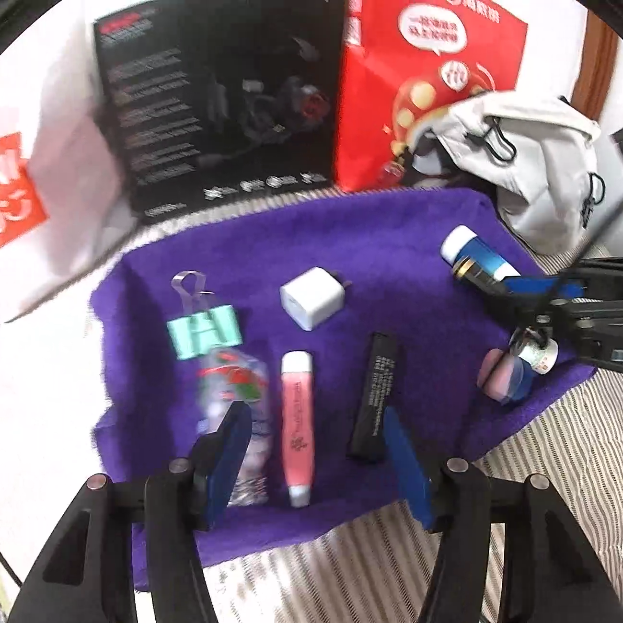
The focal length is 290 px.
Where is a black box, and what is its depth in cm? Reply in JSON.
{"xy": [222, 94], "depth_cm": 17.6}
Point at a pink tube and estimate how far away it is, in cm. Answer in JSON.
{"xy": [297, 364], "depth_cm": 17.0}
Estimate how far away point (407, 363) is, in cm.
18.6
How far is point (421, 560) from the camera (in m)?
0.12
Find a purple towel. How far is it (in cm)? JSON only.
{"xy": [382, 241], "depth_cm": 24.4}
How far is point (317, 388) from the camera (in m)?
0.17
